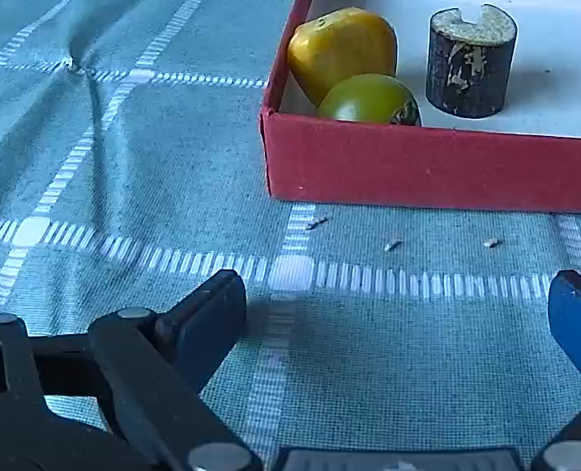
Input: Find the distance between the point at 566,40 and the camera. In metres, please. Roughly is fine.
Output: 0.28 metres
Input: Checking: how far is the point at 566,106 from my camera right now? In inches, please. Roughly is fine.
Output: 9 inches
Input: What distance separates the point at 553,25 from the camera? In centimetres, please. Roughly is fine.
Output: 29 centimetres
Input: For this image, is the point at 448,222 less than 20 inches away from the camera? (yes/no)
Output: yes
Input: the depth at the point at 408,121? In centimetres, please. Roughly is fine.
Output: 19 centimetres
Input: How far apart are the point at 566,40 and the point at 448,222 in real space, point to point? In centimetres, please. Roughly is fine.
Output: 15 centimetres
